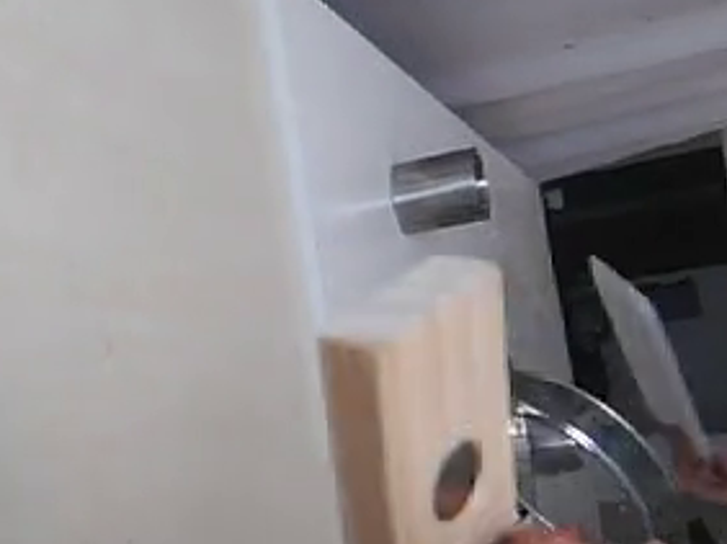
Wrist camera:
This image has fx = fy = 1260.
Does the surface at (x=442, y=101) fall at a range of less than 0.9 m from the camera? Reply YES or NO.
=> NO
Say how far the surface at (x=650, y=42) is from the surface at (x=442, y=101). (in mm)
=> approx. 258 mm
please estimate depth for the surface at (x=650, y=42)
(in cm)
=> approx. 160.6 cm
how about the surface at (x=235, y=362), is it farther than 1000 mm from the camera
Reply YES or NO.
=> NO
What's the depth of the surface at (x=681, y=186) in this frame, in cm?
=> approx. 405.1 cm
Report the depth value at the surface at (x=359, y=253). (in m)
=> approx. 1.013 m
